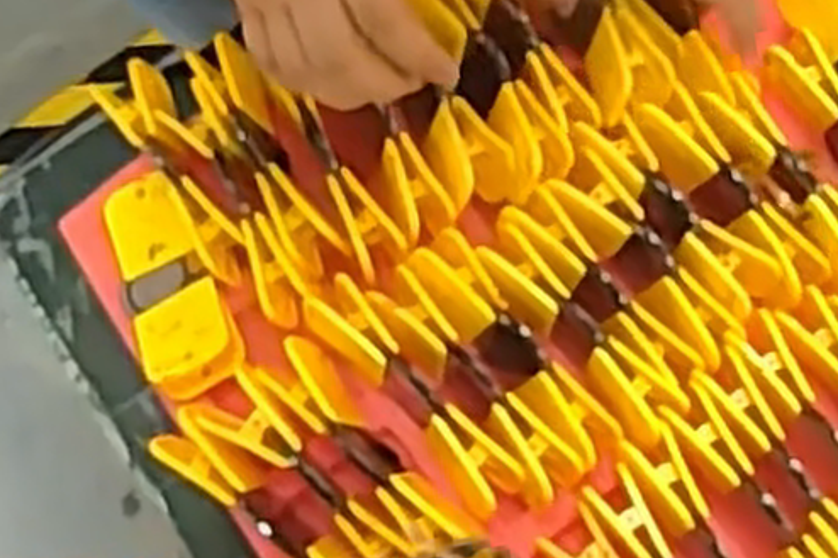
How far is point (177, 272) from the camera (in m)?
0.57
